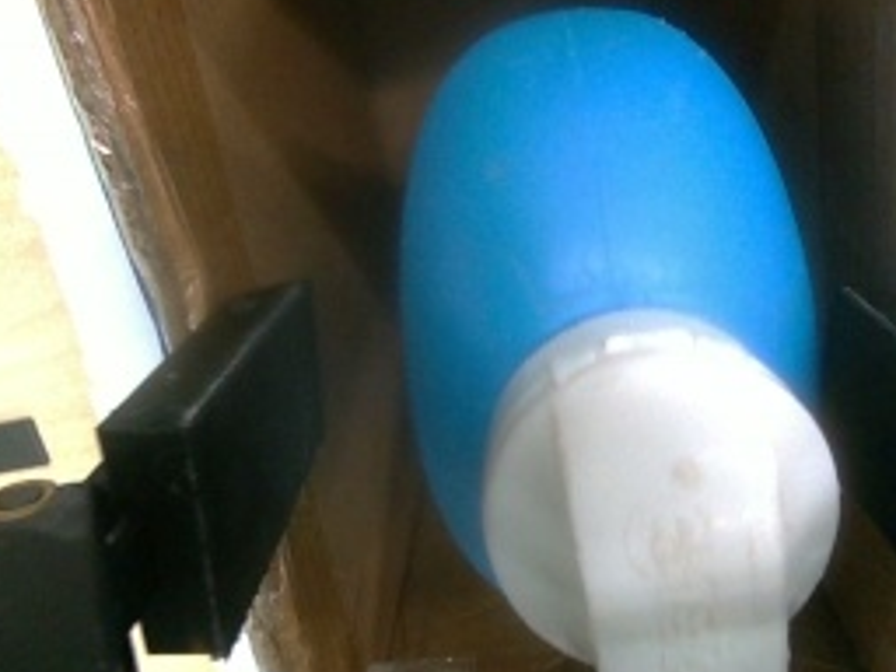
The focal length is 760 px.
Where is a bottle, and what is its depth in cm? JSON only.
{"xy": [610, 292], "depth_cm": 6.8}
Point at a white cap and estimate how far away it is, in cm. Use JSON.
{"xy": [659, 484], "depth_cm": 6.2}
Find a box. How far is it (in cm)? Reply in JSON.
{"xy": [264, 12], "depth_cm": 14.7}
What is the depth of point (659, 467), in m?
0.06
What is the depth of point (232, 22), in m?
0.13
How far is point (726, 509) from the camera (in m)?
0.06
